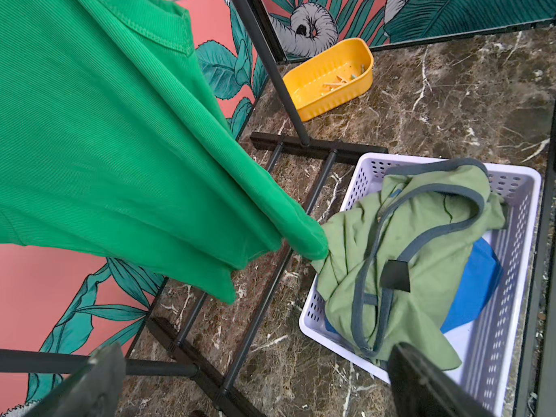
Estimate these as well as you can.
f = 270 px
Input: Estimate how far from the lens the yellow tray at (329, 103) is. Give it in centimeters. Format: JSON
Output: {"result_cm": 73.7}
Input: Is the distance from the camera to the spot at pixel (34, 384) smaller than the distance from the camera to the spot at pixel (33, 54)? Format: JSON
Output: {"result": false}
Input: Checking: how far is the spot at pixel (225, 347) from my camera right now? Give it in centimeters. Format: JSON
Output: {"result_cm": 59.1}
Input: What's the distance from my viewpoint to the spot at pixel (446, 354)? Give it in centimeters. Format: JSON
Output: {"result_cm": 38.3}
